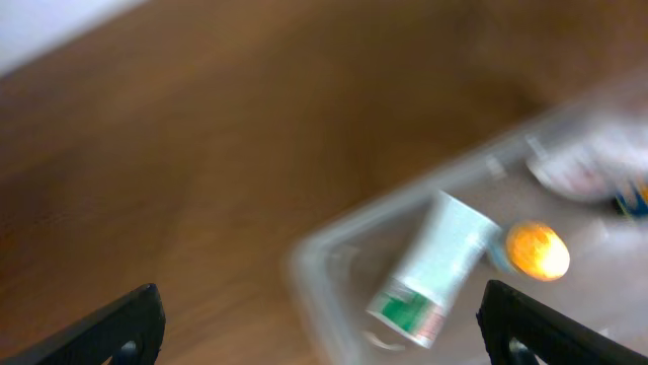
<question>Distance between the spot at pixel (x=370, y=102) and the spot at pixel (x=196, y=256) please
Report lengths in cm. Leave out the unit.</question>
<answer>24.8</answer>
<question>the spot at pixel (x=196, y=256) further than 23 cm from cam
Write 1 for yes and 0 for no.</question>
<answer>1</answer>
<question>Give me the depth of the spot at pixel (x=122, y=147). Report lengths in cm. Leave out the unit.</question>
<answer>39.0</answer>
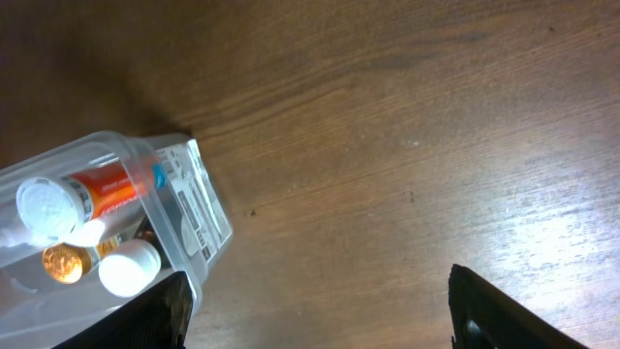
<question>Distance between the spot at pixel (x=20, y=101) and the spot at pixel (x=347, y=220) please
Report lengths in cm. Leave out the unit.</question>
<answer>33.4</answer>
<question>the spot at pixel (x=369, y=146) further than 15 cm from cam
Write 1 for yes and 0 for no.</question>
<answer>1</answer>
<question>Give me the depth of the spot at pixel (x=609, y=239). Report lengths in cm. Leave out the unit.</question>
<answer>24.8</answer>
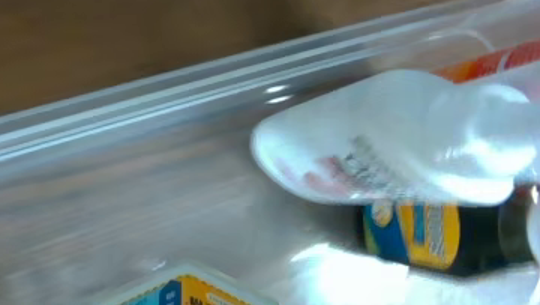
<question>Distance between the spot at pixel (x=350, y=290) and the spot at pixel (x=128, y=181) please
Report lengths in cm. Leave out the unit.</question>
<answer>13.0</answer>
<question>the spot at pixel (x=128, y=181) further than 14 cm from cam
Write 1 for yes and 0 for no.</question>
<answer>1</answer>
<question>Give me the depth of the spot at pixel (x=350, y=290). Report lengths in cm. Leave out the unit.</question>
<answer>26.1</answer>
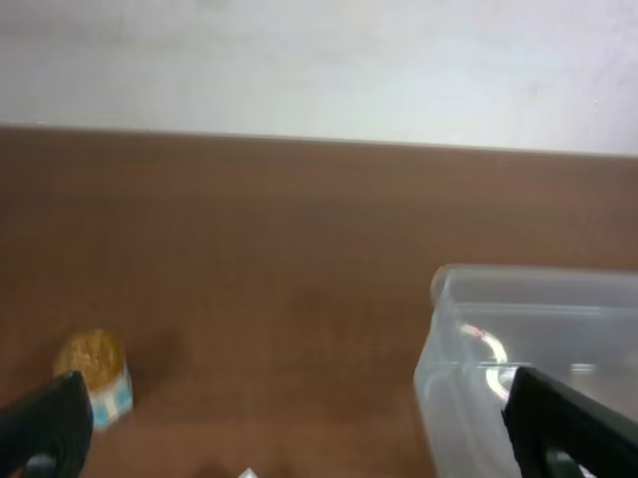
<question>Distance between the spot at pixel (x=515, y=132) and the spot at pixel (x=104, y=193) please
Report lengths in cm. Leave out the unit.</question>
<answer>58.9</answer>
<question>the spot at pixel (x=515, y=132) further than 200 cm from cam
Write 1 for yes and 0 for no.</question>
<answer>0</answer>
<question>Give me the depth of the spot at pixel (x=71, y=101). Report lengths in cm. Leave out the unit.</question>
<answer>55.2</answer>
